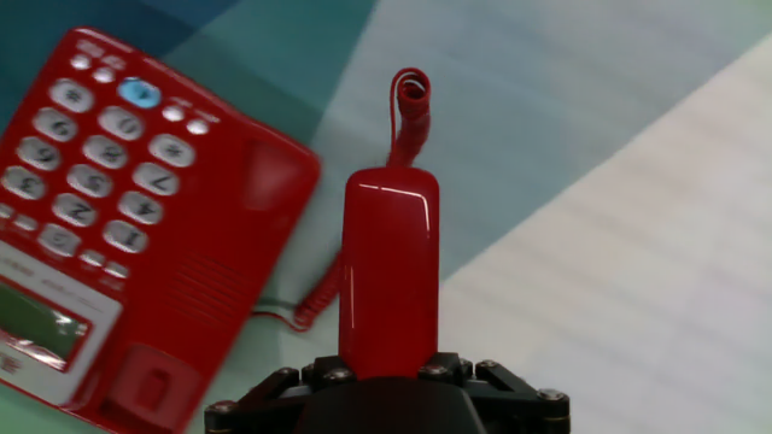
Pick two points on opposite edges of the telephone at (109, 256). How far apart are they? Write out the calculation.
Physical size ≈ 19.4 cm
Endpoints: (37, 399), (196, 86)
Size in pixels = √((196 - 37)² + (399 - 86)²) = 351 px
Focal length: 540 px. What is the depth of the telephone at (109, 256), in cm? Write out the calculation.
Distance from the camera = focal length × physical size / size in pixels = 540 × 19.4 / 351 = 29.8 cm
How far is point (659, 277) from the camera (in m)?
0.361
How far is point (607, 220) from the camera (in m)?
0.352
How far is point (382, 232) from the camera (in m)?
0.180
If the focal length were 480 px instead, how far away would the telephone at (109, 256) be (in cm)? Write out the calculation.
Distance from the camera = focal length × physical size / size in pixels = 480 × 19.4 / 351 = 26.5 cm
